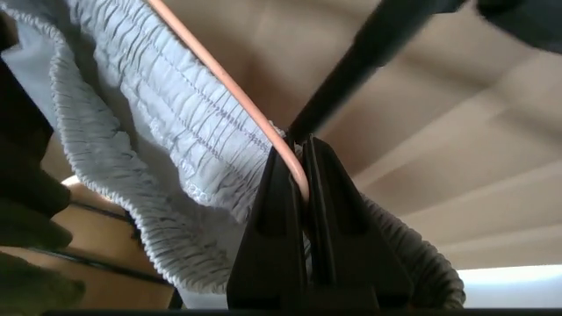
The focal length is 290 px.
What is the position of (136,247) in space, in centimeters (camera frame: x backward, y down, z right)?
(-95.0, 30.0, -48.8)

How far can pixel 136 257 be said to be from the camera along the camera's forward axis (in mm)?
938

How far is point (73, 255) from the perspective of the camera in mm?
878

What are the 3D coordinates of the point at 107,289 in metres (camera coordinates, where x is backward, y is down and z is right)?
(-0.878, 0.411, -0.545)

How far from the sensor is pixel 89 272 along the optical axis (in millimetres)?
877

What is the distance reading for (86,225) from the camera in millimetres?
918

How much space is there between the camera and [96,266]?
88.9cm

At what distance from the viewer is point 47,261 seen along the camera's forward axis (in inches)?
33.72

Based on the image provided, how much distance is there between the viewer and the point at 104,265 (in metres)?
0.90

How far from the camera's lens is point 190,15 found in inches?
14.02

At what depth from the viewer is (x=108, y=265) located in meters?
0.90

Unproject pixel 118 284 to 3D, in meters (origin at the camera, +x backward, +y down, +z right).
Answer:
(-0.894, 0.404, -0.517)
